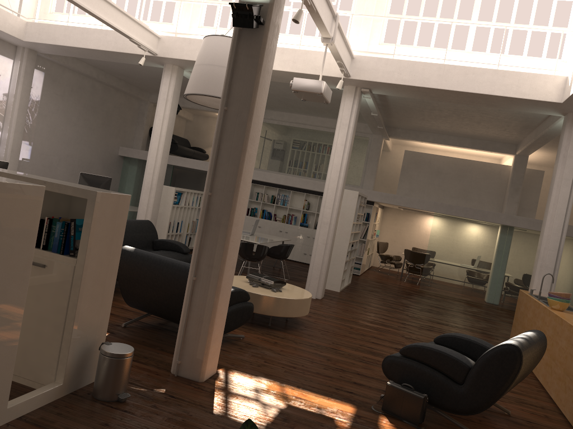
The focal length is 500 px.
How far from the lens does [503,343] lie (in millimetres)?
5164

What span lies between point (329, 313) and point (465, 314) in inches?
197

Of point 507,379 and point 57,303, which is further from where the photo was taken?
point 507,379

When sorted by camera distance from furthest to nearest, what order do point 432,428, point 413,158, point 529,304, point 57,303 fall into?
point 413,158 > point 529,304 > point 432,428 > point 57,303

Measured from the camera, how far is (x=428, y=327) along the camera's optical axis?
10.7 m

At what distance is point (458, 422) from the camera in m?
5.45

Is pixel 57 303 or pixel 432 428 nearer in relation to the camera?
pixel 57 303

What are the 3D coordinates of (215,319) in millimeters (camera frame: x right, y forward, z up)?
(-784, 5456, -1160)

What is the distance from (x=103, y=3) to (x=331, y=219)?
21.7ft

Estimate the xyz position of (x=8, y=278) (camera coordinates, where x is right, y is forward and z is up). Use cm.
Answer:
(-206, 368, -47)

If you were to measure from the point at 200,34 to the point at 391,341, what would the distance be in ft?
29.7

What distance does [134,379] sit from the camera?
5.21 meters

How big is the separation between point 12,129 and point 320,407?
41.7ft

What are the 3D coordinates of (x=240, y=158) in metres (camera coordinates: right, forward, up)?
(-0.49, 5.38, 0.60)

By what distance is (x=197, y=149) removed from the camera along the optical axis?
76.0ft

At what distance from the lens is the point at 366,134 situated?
17812 mm

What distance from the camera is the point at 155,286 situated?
21.0ft

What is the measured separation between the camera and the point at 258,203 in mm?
18606

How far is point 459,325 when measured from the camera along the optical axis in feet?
37.9

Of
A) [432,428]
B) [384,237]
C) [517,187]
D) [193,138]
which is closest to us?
[432,428]

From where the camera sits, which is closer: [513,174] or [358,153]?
[513,174]

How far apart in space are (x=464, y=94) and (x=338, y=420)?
7.69 meters

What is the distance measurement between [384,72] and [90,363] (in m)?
8.27
